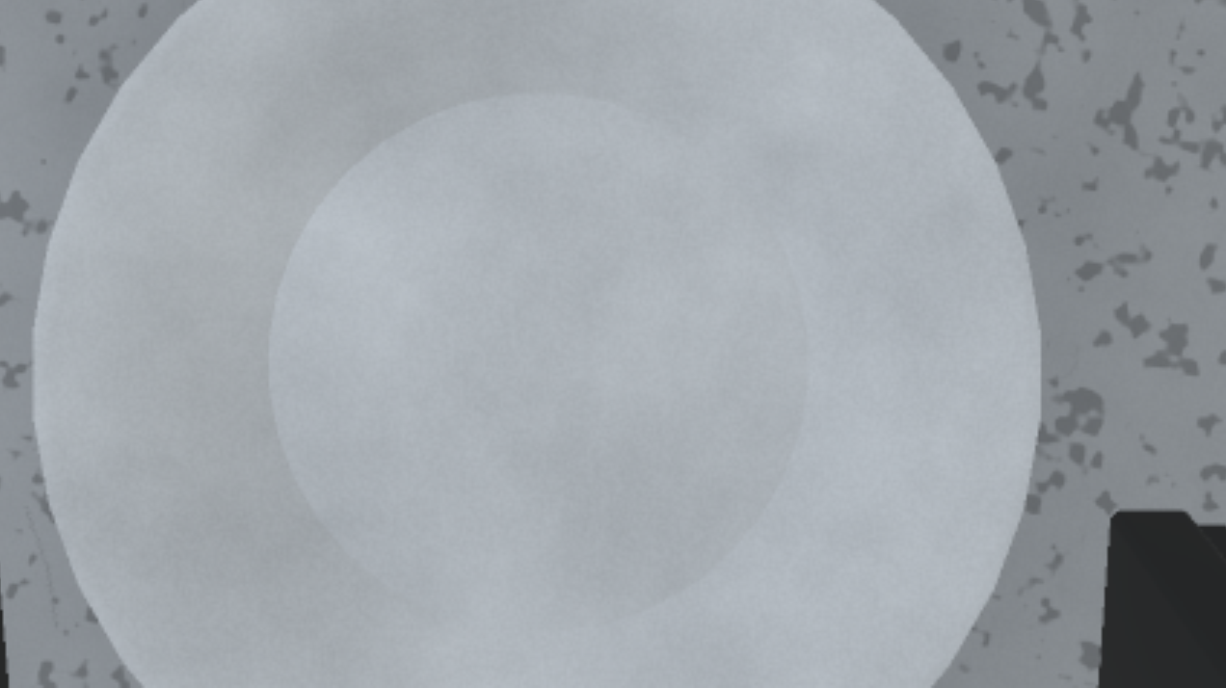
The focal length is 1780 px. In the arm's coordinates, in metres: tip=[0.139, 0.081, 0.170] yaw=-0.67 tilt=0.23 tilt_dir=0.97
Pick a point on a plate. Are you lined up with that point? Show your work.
Plate: at (536, 316)
Spot straight below the gripper: (568, 356)
Error right in the picture ≈ -0.006 m
Error up in the picture ≈ 0.007 m
Picture right, in the arm's axes = (cos(yaw), sin(yaw)) = (cos(-0.67), sin(-0.67)) = (0.784, -0.621)
Picture up, in the arm's axes = (-sin(yaw), cos(yaw)) = (0.621, 0.784)
Move = error right × picture right + error up × picture up = -0.006 × (0.784, -0.621) + 0.007 × (0.621, 0.784) = (0.000, 0.009) m
Goal = tip + move = (0.139, 0.081) + (0.000, 0.009) = (0.139, 0.090) m
Distance to move = √(0.000² + 0.009²) = 0.009 m
Lined up (within 0.02 m)? 0.009 < 0.02, so yes
